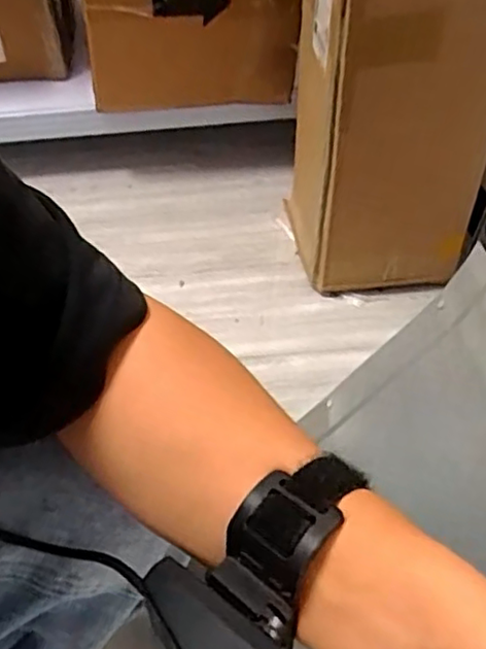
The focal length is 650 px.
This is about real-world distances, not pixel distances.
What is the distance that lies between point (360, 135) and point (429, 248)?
20.4 cm

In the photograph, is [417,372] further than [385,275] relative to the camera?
No

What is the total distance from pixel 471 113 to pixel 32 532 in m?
0.65

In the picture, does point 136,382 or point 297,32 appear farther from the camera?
point 297,32

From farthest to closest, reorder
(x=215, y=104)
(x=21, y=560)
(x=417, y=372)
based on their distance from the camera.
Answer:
(x=215, y=104) → (x=417, y=372) → (x=21, y=560)

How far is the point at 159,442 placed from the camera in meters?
0.28

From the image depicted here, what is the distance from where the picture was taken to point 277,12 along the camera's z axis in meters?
0.91

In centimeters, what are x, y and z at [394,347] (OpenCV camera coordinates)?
(9.9, 1.5, 44.3)

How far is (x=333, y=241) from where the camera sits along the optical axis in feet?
2.98

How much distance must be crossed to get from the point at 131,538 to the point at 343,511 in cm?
14.9

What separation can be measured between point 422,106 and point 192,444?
608 millimetres

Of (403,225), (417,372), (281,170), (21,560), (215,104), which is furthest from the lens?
(281,170)

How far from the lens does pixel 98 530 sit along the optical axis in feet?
1.17

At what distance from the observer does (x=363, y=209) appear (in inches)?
35.04

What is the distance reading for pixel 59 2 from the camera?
3.493 feet

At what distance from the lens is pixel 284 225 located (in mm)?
1040

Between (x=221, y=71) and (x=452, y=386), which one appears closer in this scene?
(x=452, y=386)

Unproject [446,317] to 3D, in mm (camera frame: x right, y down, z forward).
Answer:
(120, -4, 402)

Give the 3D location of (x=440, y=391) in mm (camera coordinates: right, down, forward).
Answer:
(114, 39, 396)

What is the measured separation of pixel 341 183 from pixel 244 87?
255 millimetres

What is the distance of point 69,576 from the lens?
363 millimetres

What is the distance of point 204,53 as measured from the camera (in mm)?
947

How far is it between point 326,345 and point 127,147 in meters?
0.55
